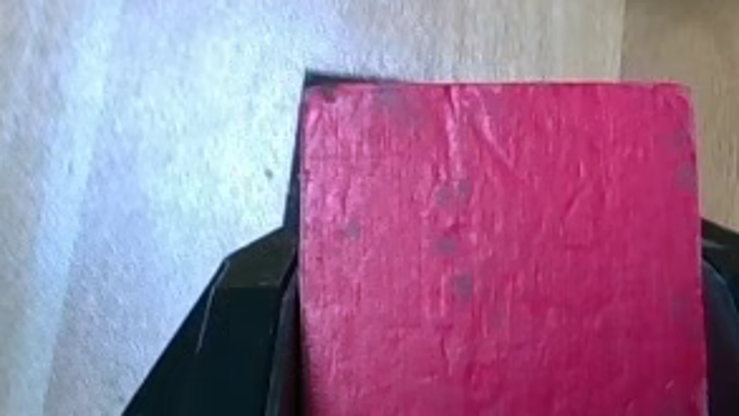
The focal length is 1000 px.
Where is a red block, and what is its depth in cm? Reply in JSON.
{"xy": [505, 306], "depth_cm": 10.1}
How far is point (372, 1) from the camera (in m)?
0.159
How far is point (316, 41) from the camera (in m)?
0.158
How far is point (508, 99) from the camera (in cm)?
10.5
